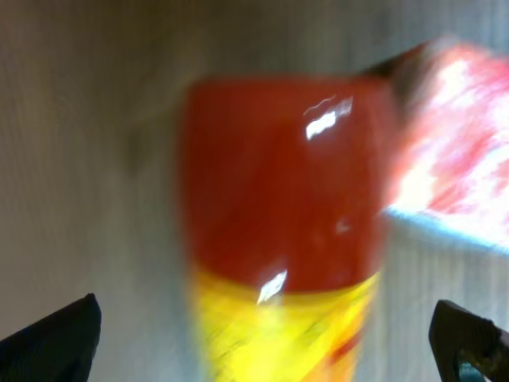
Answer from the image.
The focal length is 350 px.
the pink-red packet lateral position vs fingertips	Right 7.5 centimetres
